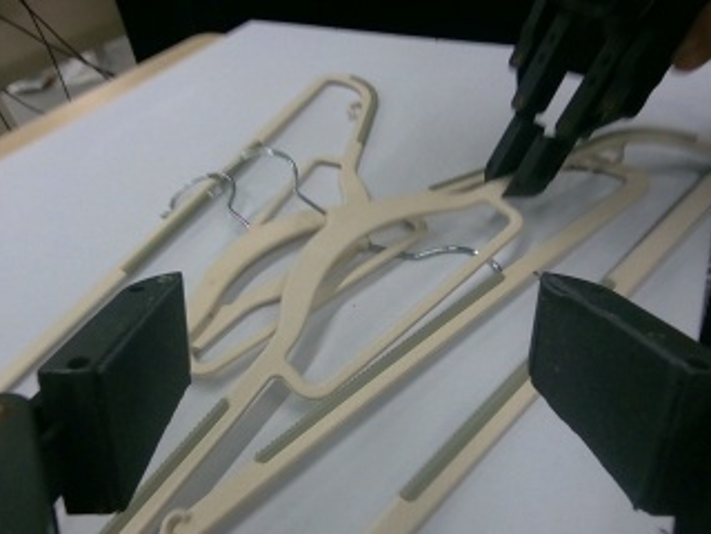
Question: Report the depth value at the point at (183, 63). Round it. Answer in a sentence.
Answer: The point at (183, 63) appears at a camera distance of 52 cm.

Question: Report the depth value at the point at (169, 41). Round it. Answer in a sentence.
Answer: The point at (169, 41) appears at a camera distance of 131 cm.

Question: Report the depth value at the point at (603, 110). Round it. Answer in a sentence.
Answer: The point at (603, 110) appears at a camera distance of 24 cm.

